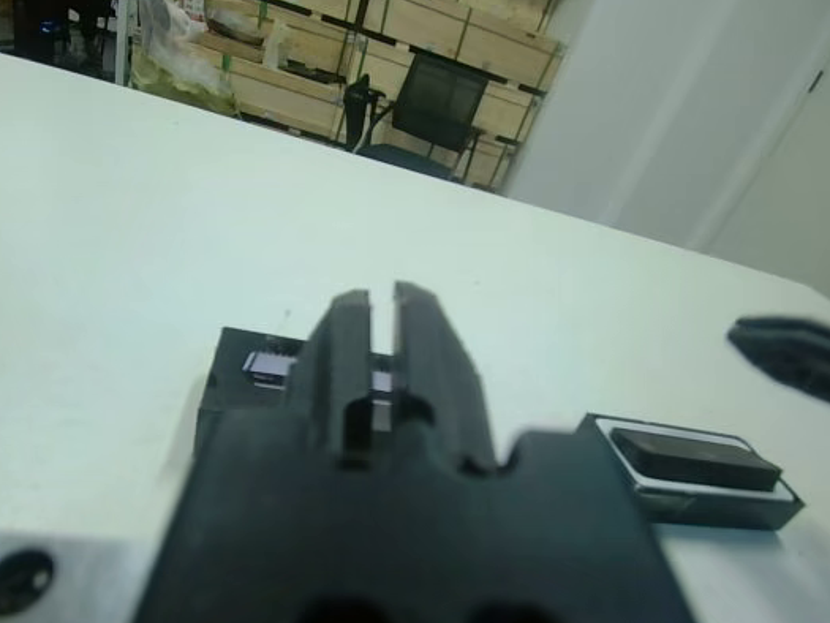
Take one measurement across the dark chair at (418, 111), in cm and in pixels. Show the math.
Actual span ~ 69.9 cm
Edges: (347, 91), (473, 127)
Span in pixels = sqrt((473 - 347)**2 + (127 - 91)**2) = 131 px
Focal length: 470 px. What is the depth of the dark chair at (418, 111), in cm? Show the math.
Distance = focal length * actual span / span in pixels = 470 * 69.9 / 131 = 250.8 cm
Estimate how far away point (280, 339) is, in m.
0.210
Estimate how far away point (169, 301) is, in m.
0.263
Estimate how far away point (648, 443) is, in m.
0.224
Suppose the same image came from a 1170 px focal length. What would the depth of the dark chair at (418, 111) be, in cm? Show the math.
Distance = focal length * actual span / span in pixels = 1170 * 69.9 / 131 = 624.3 cm
